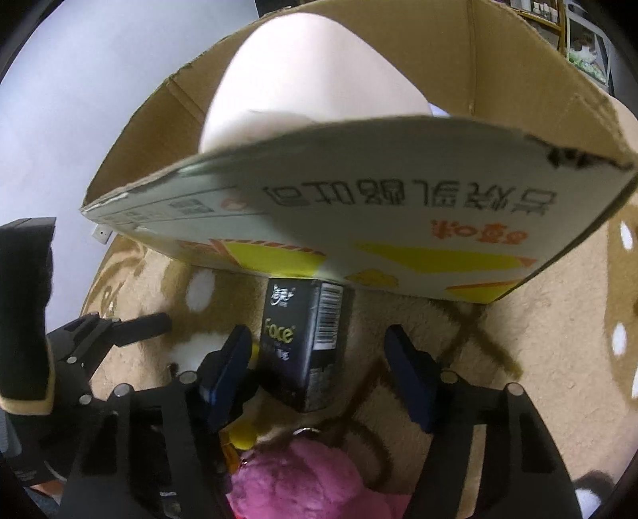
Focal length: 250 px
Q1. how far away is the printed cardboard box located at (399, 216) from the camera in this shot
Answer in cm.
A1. about 4.8 centimetres

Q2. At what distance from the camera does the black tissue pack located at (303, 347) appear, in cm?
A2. about 10.9 centimetres

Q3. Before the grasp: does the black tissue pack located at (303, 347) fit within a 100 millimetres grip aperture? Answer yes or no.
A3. yes

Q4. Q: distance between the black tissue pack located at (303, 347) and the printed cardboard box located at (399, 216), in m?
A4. about 0.081 metres

